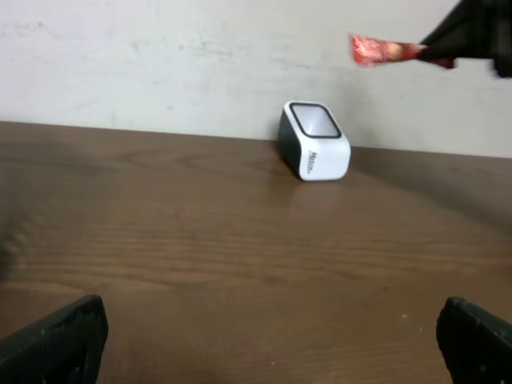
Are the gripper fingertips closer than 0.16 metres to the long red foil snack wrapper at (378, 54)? No.
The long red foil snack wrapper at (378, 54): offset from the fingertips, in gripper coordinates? 0.122 metres to the right, 0.040 metres up, 0.350 metres forward.
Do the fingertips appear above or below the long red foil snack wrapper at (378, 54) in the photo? Below.
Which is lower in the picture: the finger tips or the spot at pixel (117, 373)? The spot at pixel (117, 373).
